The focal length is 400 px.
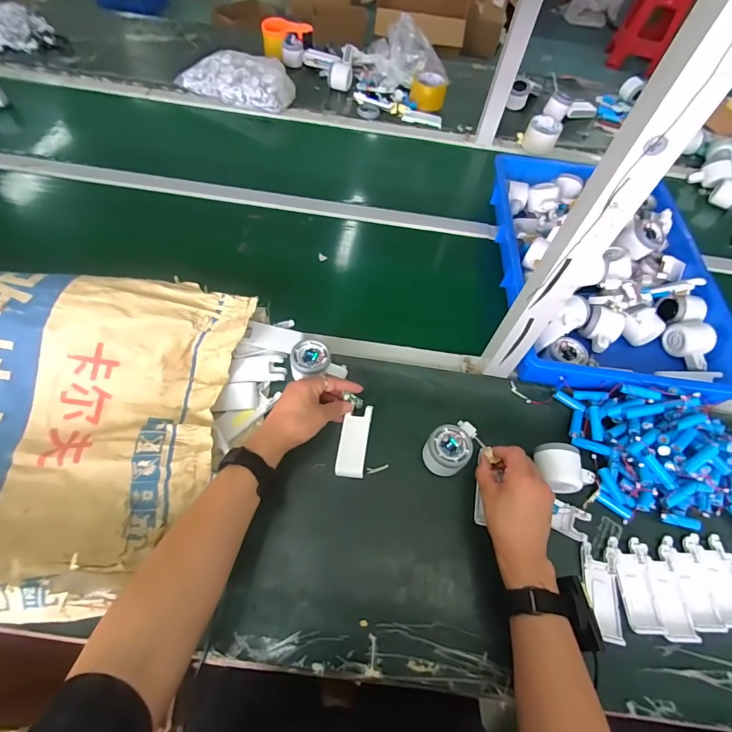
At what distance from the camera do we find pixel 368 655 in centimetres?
44.3

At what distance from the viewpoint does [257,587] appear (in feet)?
1.542

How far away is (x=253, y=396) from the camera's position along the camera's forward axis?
583 mm

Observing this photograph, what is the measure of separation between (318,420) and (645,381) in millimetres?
486

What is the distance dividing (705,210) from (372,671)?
4.257ft

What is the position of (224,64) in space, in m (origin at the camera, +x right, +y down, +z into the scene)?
(-0.376, -0.802, 1.052)

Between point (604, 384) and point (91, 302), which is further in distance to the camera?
point (604, 384)

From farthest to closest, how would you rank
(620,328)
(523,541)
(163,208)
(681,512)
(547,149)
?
(163,208)
(547,149)
(620,328)
(681,512)
(523,541)

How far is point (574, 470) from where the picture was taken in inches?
21.12

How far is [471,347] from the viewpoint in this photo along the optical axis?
2.279 feet

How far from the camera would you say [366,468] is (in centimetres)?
55.1

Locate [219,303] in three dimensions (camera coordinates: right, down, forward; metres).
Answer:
(-0.198, -0.085, 0.536)

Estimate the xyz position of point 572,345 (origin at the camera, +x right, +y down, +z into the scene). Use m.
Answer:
(0.328, -0.032, 0.630)

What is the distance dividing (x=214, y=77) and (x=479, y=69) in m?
0.814

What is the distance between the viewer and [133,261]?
1.349m

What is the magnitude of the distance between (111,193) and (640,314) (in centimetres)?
137.1

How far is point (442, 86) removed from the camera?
110.7 centimetres

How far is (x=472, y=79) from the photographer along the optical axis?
4.184 feet

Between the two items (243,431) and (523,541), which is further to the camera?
(243,431)

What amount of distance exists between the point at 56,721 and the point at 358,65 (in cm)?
148.8

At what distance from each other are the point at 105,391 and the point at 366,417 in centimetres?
35.1

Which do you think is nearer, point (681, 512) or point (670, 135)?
point (670, 135)

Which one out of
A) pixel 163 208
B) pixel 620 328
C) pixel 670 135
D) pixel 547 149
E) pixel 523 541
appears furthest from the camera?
pixel 163 208
